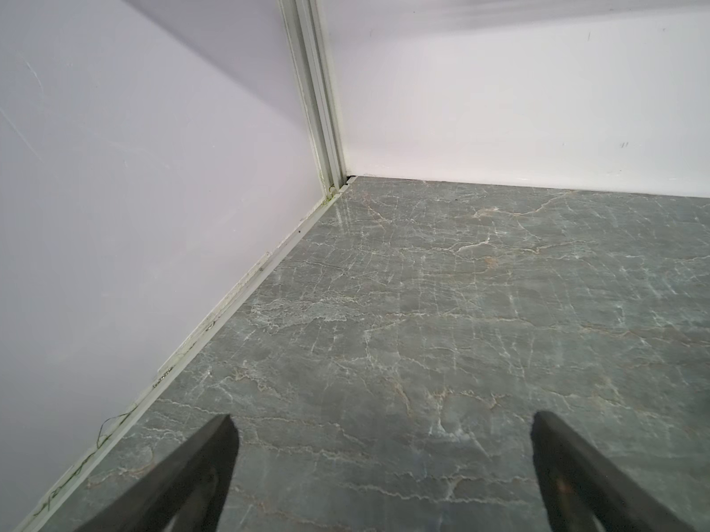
| deeper object, the spot at x=295, y=414 vs the spot at x=684, y=122 | the spot at x=684, y=122 |
| 3D distance between the spot at x=24, y=187 and the spot at x=672, y=499 | 41.6 cm |
| deeper object, the spot at x=79, y=160 vs the spot at x=672, y=499 | the spot at x=79, y=160 |
| the spot at x=24, y=187 depth | 21.3 cm |
| the spot at x=301, y=455 depth from viewpoint | 19.1 cm |
